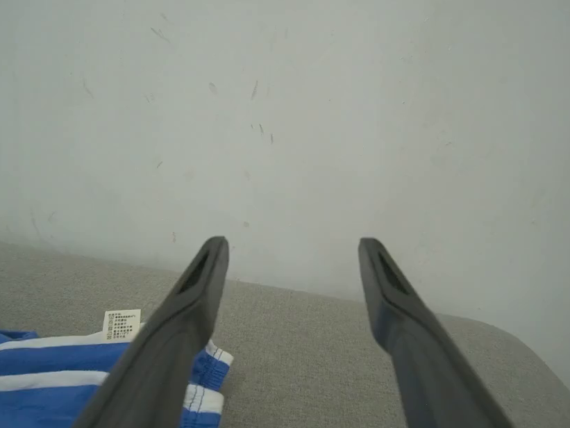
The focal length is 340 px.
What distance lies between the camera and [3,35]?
508 mm

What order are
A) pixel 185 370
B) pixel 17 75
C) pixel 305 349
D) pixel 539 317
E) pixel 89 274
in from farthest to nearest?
pixel 539 317 > pixel 17 75 > pixel 89 274 > pixel 305 349 > pixel 185 370

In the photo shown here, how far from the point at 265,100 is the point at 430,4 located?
260mm

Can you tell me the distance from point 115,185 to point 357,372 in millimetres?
482

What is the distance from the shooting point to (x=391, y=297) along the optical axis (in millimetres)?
81

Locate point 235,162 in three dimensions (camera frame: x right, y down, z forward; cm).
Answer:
(-8.1, -8.2, 54.9)

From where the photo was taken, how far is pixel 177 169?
22.19 inches

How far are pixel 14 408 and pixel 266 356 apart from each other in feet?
0.658

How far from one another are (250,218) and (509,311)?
49.2 centimetres

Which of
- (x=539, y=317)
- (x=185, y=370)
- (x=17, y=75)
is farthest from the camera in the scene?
(x=539, y=317)

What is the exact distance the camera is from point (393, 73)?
1.556ft

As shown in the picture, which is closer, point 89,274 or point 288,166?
point 89,274

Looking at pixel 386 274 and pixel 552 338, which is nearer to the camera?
pixel 386 274

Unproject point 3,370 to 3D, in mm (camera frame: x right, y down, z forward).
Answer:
(-193, 107, 234)

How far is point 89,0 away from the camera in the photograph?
480mm

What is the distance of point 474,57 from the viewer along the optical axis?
45.5cm

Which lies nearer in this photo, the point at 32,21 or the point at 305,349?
the point at 305,349

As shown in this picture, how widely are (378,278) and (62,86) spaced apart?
0.617 meters

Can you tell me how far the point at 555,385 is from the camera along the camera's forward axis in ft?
1.281

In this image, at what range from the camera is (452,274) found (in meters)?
0.585

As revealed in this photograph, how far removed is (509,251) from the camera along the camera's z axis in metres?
0.557

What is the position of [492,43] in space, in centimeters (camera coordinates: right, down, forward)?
(28.4, -23.4, 44.6)

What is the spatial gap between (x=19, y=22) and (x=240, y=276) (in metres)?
0.531
